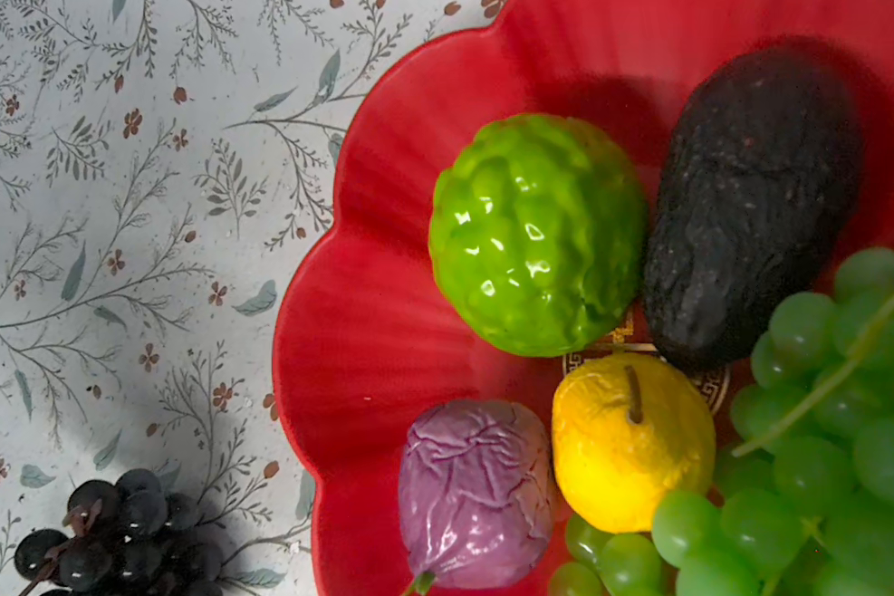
**Suppose the robot picks up the green bumpy fruit near column 537, row 201, then the avocado. Which way does its hand move between the picks, left or right?
A. right B. left**
A

**Which way, right or left in the image, would the avocado be shoved if the green bumpy fruit near column 537, row 201 were pushed straight into it?
A. right B. left**
A

**Suppose the image is cut in two down the middle and only the left piece is saved. Is the yellow fruit near column 634, row 427 in the saved piece?
A. no B. yes**
A

